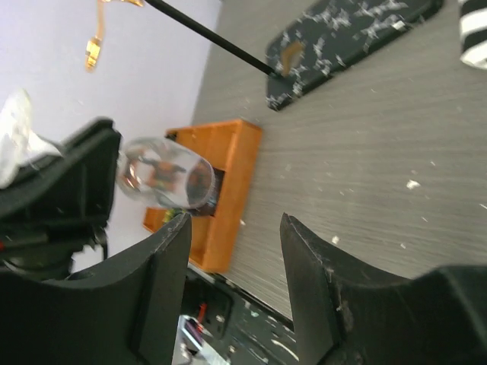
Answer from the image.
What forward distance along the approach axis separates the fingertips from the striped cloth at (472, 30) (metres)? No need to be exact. about 0.20 metres
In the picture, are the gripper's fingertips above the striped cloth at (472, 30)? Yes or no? no
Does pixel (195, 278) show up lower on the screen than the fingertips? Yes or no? yes
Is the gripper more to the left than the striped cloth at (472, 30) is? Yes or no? yes
